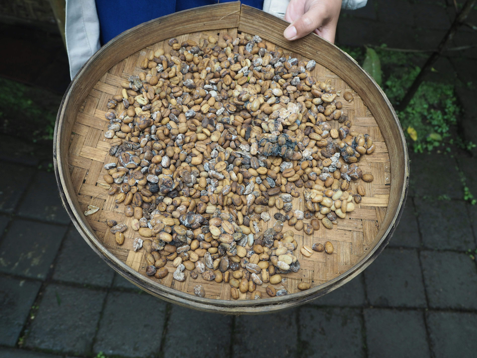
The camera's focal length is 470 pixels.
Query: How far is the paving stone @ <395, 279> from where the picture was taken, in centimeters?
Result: about 146.2 cm
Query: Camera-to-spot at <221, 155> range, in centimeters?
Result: about 110.5 cm
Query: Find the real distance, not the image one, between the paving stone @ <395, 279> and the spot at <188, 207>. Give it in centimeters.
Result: about 76.7 cm
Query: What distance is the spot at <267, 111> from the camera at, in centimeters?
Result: about 114.6 cm
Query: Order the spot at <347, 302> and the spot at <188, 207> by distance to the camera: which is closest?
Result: the spot at <188, 207>
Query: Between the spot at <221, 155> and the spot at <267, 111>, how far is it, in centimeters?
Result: about 16.1 cm
